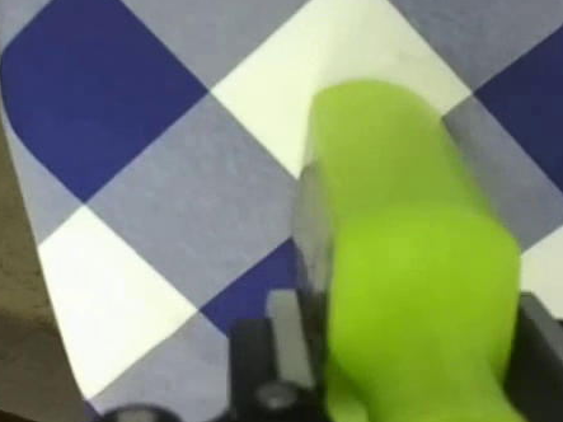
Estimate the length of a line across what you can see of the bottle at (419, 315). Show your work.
True size: about 3.1 cm
Edges: (323, 331), (518, 300)
Size in pixels = sqrt((518 - 323)^2 + (331 - 300)^2) = 197 px
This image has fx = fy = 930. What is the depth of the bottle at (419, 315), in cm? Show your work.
Distance from the camera = focal length * true size / size in pixels = 930 * 3.1 / 197 = 14.6 cm
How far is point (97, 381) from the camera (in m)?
0.26
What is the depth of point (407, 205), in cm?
14.9
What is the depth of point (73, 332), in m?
0.26
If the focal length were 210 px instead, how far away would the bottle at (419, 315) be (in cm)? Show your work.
Distance from the camera = focal length * true size / size in pixels = 210 * 3.1 / 197 = 3.3 cm
